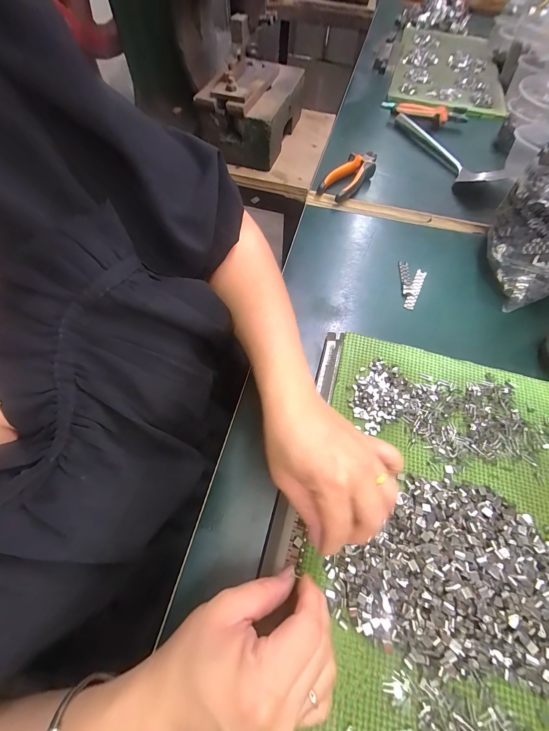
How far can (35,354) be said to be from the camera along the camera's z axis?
15.9 centimetres

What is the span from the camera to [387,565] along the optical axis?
225 mm

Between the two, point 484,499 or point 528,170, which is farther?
point 528,170

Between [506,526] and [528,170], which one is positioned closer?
[506,526]

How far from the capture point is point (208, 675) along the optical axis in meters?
0.148

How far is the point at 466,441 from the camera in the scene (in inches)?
11.08

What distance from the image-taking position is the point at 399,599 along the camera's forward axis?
0.697 feet

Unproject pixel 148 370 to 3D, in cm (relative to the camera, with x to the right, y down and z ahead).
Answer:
(-8.8, 0.3, 19.5)

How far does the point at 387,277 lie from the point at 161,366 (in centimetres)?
33.3

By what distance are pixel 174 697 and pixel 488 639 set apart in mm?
222

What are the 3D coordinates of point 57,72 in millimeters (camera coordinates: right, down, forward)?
(-113, -153, 145)

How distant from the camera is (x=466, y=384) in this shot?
31.2 cm

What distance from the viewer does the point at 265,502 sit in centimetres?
26.6

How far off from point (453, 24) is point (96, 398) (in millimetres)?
1721

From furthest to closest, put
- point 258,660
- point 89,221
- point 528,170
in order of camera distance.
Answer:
point 528,170 > point 89,221 > point 258,660

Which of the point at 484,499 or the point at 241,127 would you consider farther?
the point at 241,127

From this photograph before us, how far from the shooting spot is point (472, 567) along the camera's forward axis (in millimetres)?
216

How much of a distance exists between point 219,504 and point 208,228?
0.245m

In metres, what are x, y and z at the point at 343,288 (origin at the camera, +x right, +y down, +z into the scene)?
(0.094, -0.106, 0.385)

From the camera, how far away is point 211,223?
0.234 meters

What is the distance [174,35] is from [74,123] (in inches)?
19.64

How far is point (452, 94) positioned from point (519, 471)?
916 mm

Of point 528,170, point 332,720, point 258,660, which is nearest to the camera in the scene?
point 258,660
